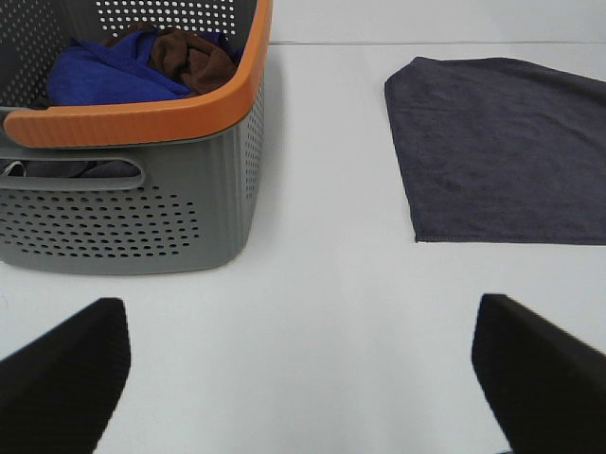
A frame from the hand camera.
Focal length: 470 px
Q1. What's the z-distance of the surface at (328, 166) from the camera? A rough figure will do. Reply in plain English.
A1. Along the camera's viewing axis, the surface at (328, 166) is 53 centimeters out.

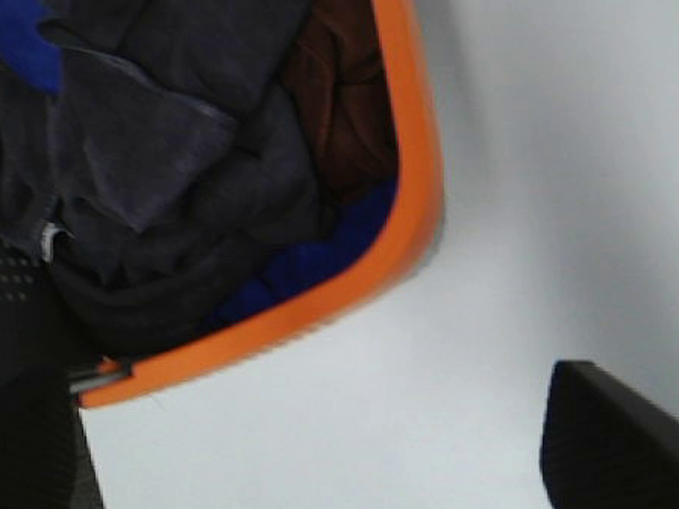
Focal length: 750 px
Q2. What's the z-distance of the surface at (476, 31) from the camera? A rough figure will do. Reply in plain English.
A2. Along the camera's viewing axis, the surface at (476, 31) is 42 centimeters out.

